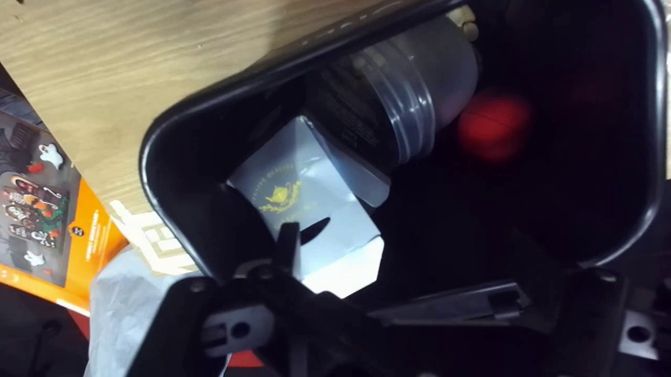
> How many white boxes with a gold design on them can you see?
There is one white box with a gold design.
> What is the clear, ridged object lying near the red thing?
It is a clear plastic container.
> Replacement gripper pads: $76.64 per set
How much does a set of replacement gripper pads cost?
A set of replacement gripper pads costs $76.64.
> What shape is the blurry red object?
Round
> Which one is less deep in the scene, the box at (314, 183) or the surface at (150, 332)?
The surface at (150, 332), by the look of it.
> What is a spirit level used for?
A spirit level is used to check whether a surface is perfectly horizontal or vertical.
